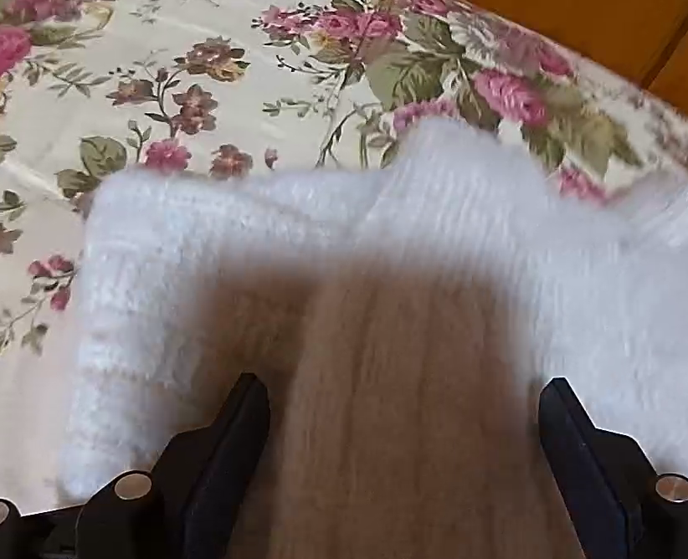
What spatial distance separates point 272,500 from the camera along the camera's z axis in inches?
4.17

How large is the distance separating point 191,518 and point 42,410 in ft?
0.218

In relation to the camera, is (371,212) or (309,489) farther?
(371,212)

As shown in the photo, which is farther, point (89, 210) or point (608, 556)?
point (89, 210)

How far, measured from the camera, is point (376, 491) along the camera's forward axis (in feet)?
0.357

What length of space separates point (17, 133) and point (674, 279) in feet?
0.896

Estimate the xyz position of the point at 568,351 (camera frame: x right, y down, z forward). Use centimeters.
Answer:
(6.7, 2.2, 14.3)

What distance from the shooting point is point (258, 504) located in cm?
10.6

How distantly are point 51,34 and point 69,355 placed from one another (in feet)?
0.600

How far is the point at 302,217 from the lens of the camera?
0.147m

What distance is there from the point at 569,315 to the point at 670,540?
0.101 metres

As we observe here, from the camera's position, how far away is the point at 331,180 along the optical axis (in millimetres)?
163

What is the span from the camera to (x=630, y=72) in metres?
0.471

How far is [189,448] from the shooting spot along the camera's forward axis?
0.289 ft

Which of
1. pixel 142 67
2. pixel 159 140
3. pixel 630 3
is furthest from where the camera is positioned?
pixel 630 3

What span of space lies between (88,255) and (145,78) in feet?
0.392

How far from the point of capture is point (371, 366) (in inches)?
4.98

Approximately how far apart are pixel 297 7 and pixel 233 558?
295mm

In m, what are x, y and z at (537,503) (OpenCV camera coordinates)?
(0.046, 0.056, 0.112)

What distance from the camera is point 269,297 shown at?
0.440 feet

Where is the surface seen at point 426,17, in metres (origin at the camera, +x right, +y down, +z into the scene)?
(0.053, -0.181, 0.320)

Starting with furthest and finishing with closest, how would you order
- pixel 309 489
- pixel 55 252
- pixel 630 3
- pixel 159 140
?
pixel 630 3 → pixel 159 140 → pixel 55 252 → pixel 309 489
